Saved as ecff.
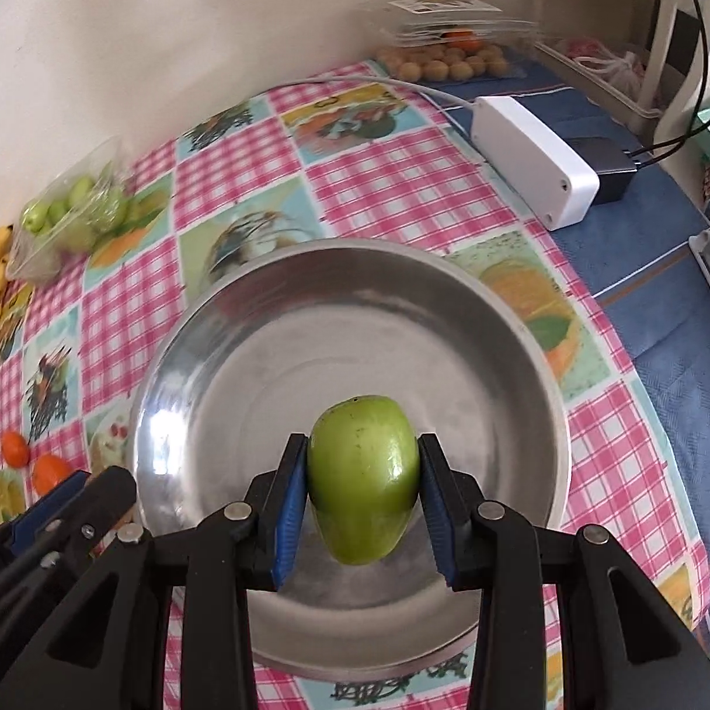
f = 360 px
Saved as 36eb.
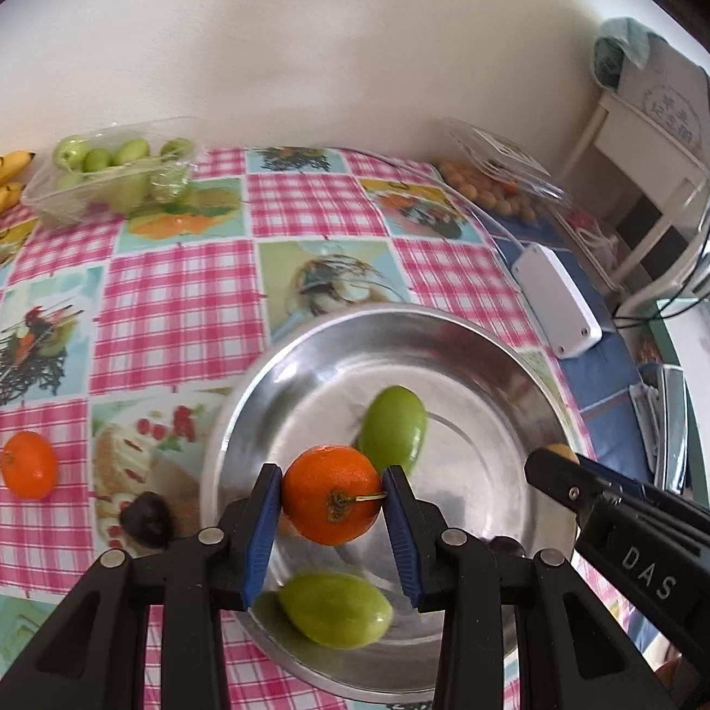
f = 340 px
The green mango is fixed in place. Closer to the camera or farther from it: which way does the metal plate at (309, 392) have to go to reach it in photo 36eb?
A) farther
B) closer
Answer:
B
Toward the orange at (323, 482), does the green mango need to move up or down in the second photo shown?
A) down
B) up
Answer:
B
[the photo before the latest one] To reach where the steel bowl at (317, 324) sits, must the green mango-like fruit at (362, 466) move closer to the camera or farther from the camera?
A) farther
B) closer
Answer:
A
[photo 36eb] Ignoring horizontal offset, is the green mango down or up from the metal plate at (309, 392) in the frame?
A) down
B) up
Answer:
A
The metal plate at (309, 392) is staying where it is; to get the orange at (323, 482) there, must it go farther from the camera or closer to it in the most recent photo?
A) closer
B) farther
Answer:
B
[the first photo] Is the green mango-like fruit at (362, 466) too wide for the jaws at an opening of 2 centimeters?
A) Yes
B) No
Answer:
A
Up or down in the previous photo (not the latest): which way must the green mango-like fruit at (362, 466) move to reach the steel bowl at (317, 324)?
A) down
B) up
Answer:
B
